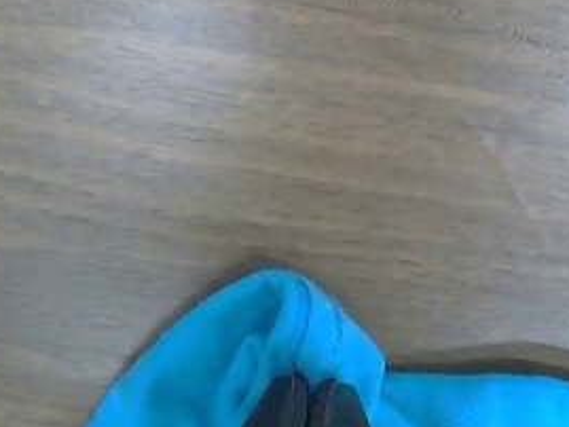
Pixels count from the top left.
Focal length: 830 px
How far is the spot at pixel (242, 406) to the spot at pixel (204, 102)?
A. 5.6 cm B. 3.1 cm C. 1.7 cm
-> A
If I drew a straight line from the spot at pixel (153, 30) to the spot at pixel (555, 370), how long would it be?
A. 10.0 cm B. 6.4 cm
-> A
What's the camera depth reading for the spot at pixel (379, 313)?
A. 22.4 cm B. 15.9 cm
-> B
Between the spot at pixel (379, 313) and the spot at pixel (493, 296), how far is it?
A. 8.1 cm B. 4.3 cm C. 2.2 cm D. 15.5 cm
-> C
